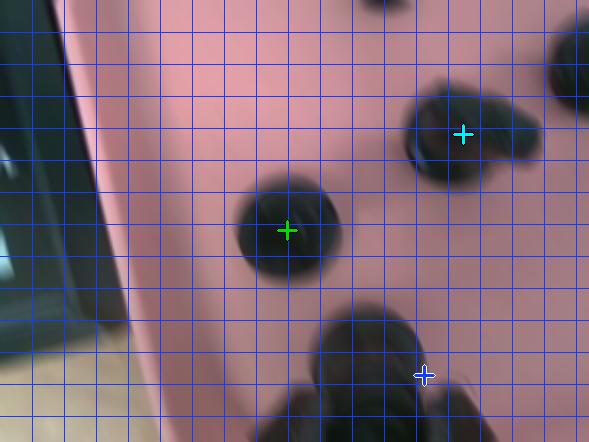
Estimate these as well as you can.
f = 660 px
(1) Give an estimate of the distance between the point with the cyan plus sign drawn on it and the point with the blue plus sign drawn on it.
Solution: 4.6 cm
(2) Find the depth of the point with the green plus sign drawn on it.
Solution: 11.0 cm
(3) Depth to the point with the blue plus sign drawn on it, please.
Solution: 11.6 cm
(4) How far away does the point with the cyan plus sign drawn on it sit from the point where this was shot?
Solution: 9.4 cm
